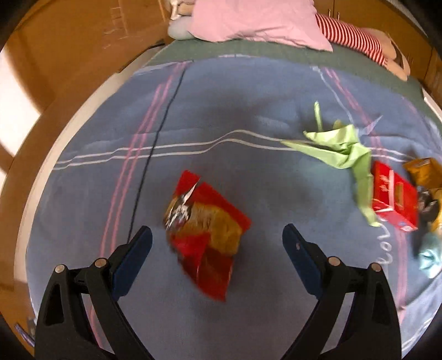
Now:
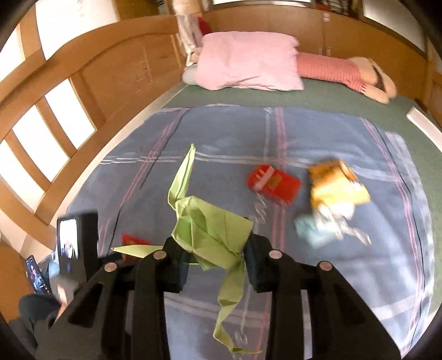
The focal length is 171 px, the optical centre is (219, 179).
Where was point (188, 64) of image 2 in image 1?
[175, 17]
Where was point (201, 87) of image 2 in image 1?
[199, 39]
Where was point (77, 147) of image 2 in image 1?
[15, 151]
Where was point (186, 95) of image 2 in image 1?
[178, 50]
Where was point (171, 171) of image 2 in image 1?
hidden
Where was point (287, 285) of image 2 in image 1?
on the gripper
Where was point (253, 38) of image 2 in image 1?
out of view
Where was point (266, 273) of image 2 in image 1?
on the gripper
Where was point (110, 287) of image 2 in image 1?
on the gripper
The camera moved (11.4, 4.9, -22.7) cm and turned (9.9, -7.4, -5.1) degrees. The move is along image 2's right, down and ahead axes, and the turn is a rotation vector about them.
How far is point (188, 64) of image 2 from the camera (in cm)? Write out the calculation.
Match in image 1: (175, 17)
Lens distortion: too large to triangulate
Depth by eye ≈ 84.0 cm
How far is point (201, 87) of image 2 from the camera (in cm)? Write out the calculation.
Match in image 1: (199, 39)
Lens distortion: too large to triangulate
Depth by eye ≈ 76.7 cm
